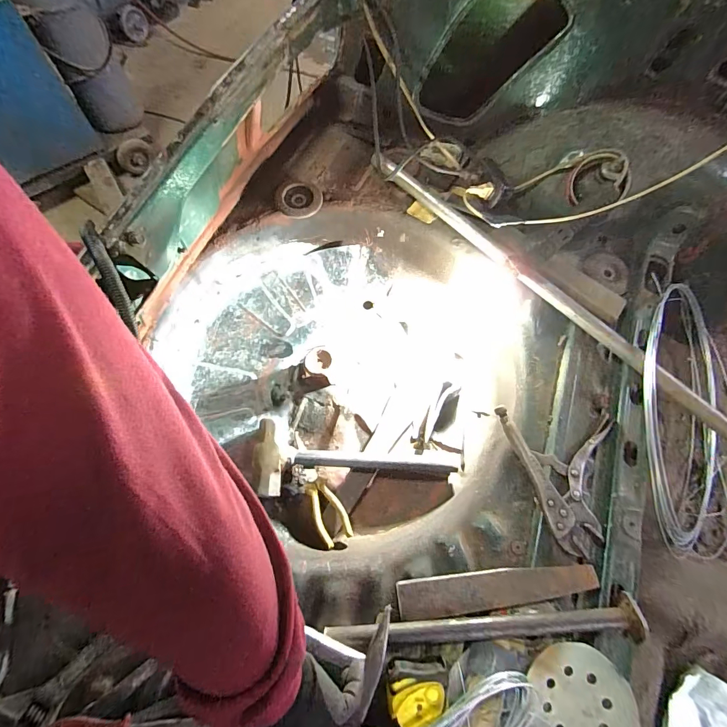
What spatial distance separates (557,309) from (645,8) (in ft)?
1.384

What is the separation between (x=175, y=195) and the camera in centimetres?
44.8

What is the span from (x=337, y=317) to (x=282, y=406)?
0.690 feet

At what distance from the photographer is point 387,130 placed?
80.3 cm

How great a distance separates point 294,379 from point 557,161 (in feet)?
1.949

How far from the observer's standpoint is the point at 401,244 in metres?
0.785

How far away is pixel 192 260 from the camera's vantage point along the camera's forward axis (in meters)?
0.684

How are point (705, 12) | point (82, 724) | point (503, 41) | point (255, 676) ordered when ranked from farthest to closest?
1. point (503, 41)
2. point (705, 12)
3. point (82, 724)
4. point (255, 676)

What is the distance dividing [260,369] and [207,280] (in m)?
0.203

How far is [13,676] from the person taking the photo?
17.45 inches

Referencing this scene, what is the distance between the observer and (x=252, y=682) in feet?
0.912

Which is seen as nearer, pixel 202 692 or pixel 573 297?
pixel 202 692

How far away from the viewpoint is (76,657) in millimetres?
452

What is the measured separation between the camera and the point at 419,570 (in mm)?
504

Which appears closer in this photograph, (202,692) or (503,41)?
(202,692)

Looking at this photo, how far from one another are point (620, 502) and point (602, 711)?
9.73 inches

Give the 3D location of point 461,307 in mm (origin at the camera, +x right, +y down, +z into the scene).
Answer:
(204, -117, 807)

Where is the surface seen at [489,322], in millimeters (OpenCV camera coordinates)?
(256, -83, 783)

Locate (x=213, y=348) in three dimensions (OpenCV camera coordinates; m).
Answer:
(-0.294, -0.030, 0.758)

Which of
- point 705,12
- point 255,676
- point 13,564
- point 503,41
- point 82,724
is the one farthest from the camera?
point 503,41

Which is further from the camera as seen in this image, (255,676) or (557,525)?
(557,525)

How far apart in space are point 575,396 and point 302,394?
0.461 metres

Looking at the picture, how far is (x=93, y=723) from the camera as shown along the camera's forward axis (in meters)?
0.418
